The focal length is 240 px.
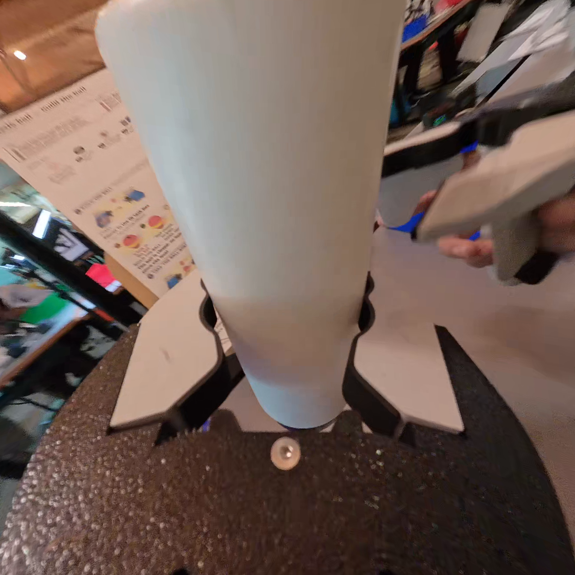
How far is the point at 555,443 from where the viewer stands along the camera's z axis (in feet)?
0.683

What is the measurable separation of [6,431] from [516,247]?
288.8 cm

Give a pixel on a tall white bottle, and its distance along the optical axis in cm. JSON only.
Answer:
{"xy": [264, 187], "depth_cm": 5.6}

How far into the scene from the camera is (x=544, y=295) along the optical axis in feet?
0.951

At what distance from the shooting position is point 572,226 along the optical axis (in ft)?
0.408

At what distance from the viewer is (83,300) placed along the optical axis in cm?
148.1

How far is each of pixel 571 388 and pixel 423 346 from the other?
277 mm

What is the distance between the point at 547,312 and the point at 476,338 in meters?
0.077

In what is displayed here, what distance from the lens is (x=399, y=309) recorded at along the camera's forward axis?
93 millimetres

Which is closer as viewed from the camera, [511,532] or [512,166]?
[511,532]

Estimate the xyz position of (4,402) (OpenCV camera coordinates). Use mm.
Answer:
(-1477, 601, 1259)

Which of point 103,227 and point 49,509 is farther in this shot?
point 103,227

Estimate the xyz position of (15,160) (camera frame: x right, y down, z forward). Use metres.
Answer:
(-0.361, -0.168, 0.320)

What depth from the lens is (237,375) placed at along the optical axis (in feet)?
1.483

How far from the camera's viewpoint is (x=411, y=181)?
6.81 inches

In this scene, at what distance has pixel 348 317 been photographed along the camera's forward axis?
95 millimetres

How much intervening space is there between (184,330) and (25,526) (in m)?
0.050

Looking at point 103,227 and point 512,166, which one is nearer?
point 512,166
